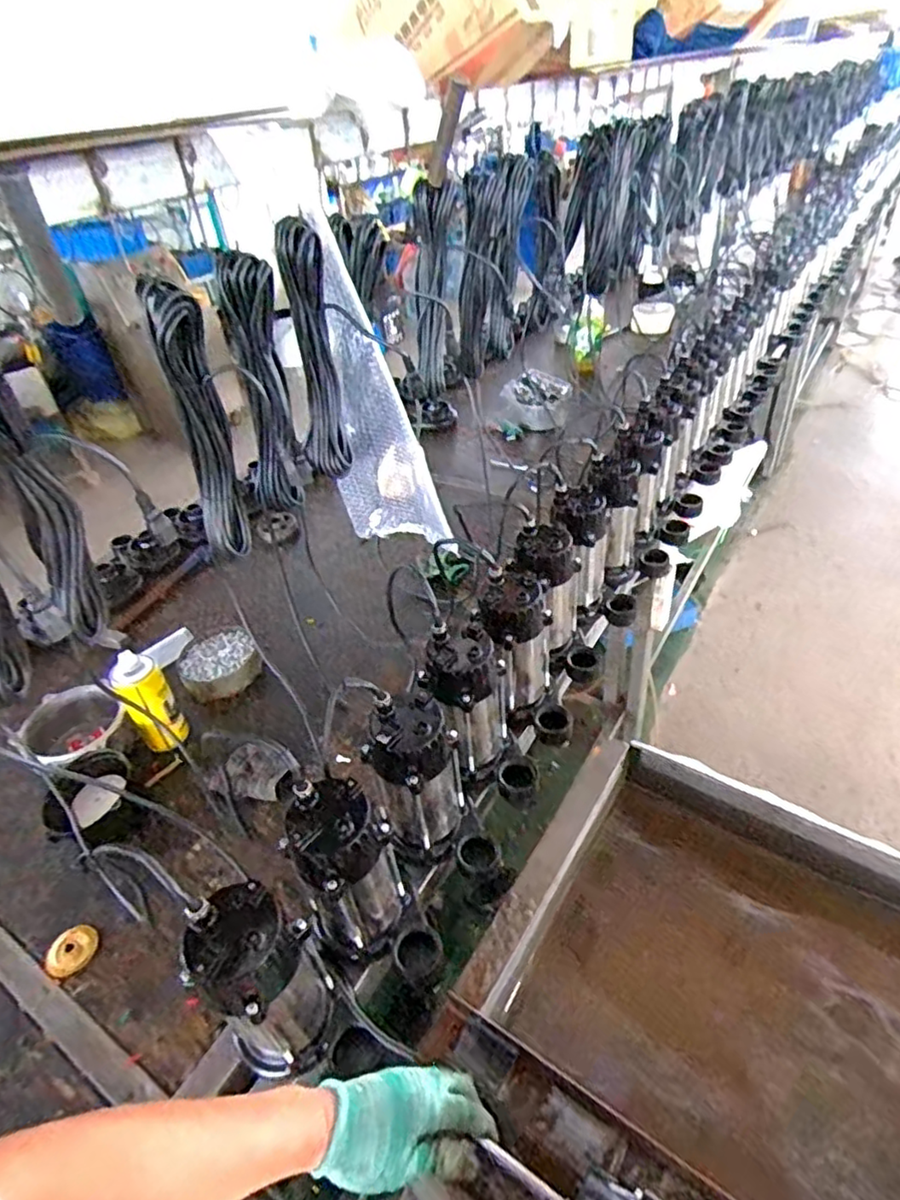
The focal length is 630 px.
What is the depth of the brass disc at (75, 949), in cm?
77.1
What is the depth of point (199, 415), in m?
0.790
